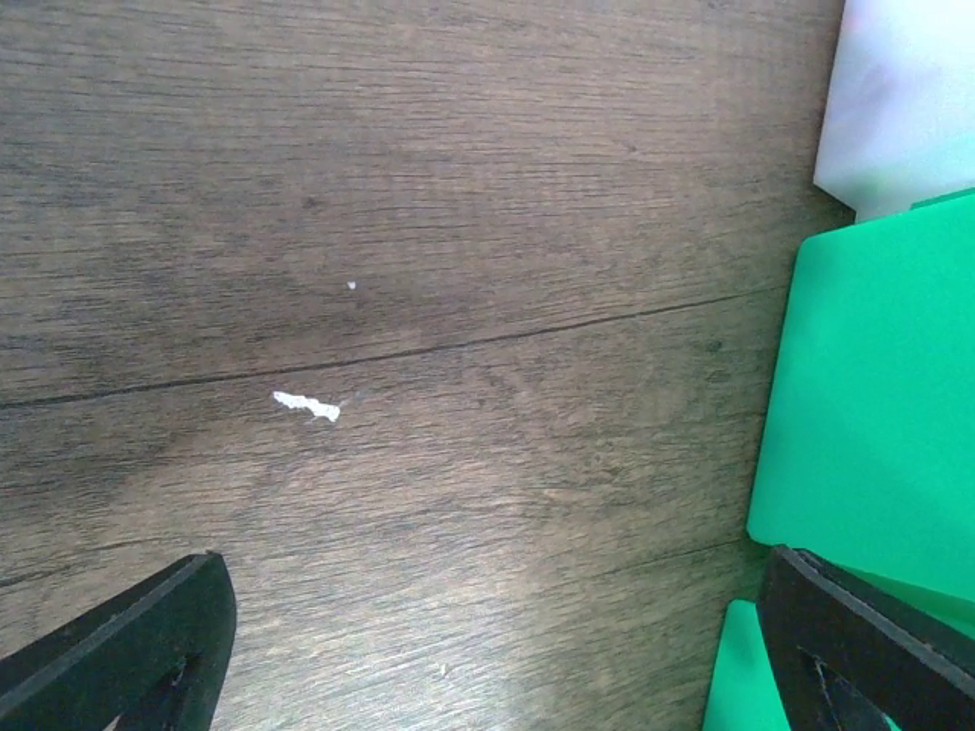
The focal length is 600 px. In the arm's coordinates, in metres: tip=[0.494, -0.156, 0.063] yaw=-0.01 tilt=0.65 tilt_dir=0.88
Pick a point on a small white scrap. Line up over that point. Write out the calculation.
Small white scrap: at (296, 402)
Where the gripper would land: (403, 529)
Gap right in the picture ≈ -0.025 m
Gap up in the picture ≈ 0.030 m
Picture right, in the arm's axes = (cos(yaw), sin(yaw)) = (cos(-0.01), sin(-0.01)) = (1.000, -0.010)
Picture up, in the arm's axes = (-sin(yaw), cos(yaw)) = (0.010, 1.000)
Move = gap right * picture right + gap up * picture up = -0.025 * (1.000, -0.010) + 0.030 * (0.010, 1.000) = (-0.025, 0.030) m
New position = tip + move = (0.494, -0.156) + (-0.025, 0.030) = (0.469, -0.126) m
Distance to move = sqrt((-0.025)^2 + 0.030^2) = 0.039 m
Lined up before the move (within 0.02 m)? 0.039 >= 0.02, so no
